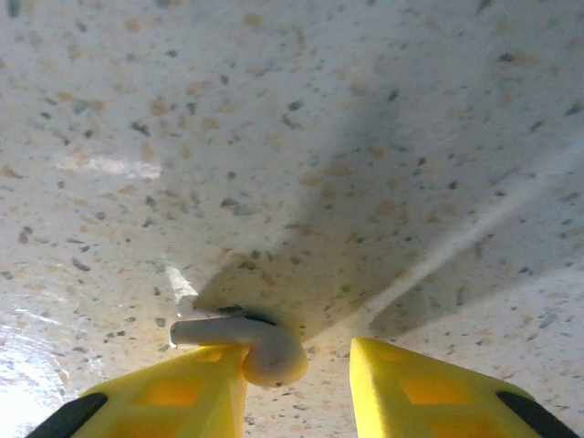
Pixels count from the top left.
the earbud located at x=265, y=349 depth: 8.4 cm
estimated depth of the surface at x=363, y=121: 6.0 cm
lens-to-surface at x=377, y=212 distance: 7.0 cm
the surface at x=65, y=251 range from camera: 7.4 cm
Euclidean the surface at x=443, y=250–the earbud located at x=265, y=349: 4.6 cm
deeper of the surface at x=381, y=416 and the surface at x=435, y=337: the surface at x=435, y=337
